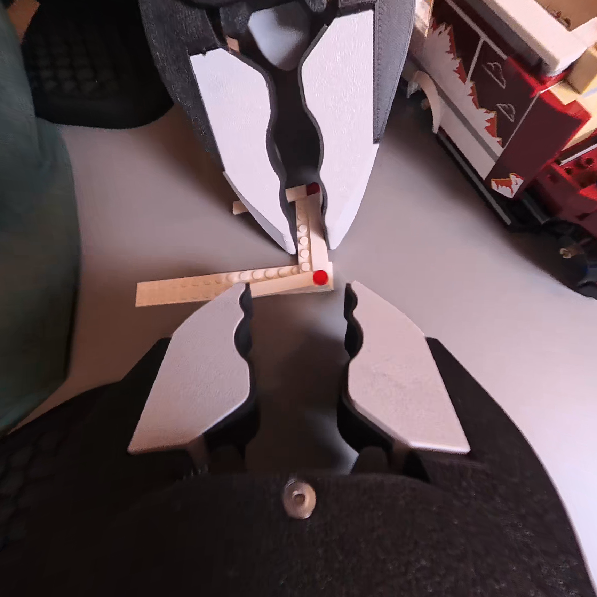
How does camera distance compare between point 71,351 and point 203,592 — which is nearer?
point 203,592

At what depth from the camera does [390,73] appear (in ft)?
0.345

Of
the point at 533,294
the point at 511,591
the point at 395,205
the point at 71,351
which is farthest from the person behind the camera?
the point at 71,351

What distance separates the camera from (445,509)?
4.7 centimetres

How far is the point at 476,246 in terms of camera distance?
143mm

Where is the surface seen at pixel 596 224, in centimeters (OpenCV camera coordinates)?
(11.1, -2.7, 10.5)

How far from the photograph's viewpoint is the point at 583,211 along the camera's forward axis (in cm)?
10.9

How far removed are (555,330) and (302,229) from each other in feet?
0.435

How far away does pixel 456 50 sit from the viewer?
4.69 inches

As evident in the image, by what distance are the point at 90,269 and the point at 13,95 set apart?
116mm

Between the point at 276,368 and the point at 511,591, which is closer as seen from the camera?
the point at 511,591

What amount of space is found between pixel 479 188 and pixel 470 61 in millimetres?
56

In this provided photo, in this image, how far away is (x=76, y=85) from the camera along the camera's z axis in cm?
21.9

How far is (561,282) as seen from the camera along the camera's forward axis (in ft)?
0.429

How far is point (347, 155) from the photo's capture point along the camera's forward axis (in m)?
0.122

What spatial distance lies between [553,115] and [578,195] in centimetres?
2.8

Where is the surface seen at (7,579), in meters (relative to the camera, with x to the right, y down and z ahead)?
(-0.155, 0.150, 0.147)

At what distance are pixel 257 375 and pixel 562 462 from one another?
143 mm

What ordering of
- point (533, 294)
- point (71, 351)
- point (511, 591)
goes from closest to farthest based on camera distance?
point (511, 591) → point (533, 294) → point (71, 351)

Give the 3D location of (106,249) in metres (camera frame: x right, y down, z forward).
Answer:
(-0.139, -0.035, 0.204)

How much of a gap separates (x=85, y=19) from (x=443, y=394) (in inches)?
14.47

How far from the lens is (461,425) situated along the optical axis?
65 mm

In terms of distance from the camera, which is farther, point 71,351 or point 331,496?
point 71,351
